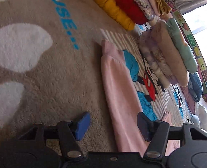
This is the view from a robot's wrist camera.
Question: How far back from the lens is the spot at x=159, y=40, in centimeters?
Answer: Roughly 39.5 cm from the viewpoint.

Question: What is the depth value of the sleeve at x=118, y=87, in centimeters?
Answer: Close to 22.9 cm.

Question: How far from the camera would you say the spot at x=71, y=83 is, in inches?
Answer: That's 6.5 in.

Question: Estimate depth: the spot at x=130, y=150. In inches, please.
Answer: It's about 7.1 in away.

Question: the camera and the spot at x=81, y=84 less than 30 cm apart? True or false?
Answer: true

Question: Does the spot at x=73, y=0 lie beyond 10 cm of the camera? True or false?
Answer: true

